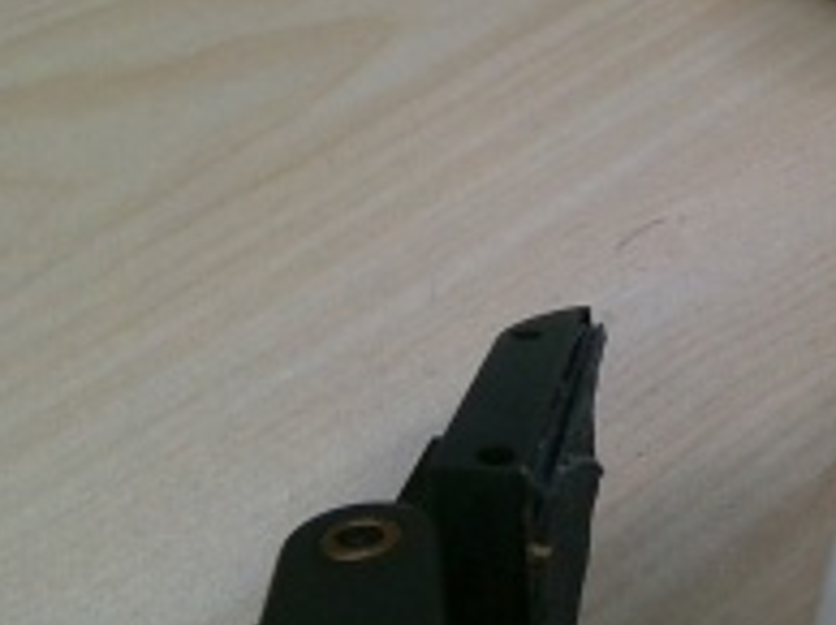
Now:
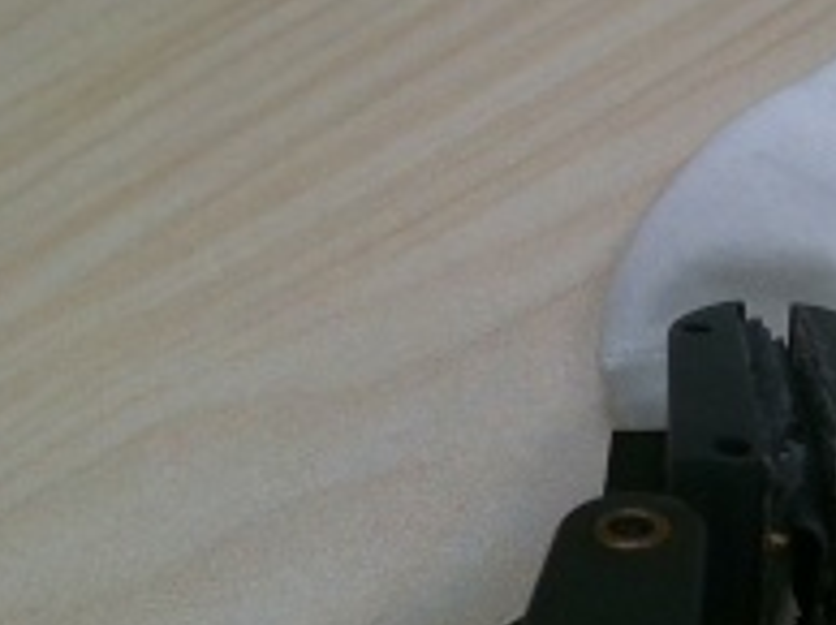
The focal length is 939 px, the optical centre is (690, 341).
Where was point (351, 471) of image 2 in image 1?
[306, 25]
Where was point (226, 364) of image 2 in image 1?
out of view
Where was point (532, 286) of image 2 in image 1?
out of view
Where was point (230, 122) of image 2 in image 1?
out of view
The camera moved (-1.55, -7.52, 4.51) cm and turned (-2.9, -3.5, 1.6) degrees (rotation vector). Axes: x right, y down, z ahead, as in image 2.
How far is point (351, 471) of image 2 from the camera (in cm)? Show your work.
In image 1: (306, 25)
Lens distortion: small
With the camera's turn undone = (306, 25) rotated by (2.9, 3.5, -1.6) degrees = (356, -11)
Disparity in y = -11 - 471 = -482 px
Pixels from centre = -11 - 341 = -352 px
Depth = (focal length · move down - pixels from centre · move ahead) / disparity = (939 · (-7.52) - (-352) · 4.51) / (-482) = (-7061.28 - (-1587.52)) / (-482) = -5473.76 / (-482) = 11.4 cm
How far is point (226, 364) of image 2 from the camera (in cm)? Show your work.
In image 1: out of view, so can't triangulate
Depth by eye ≈ 11.8 cm
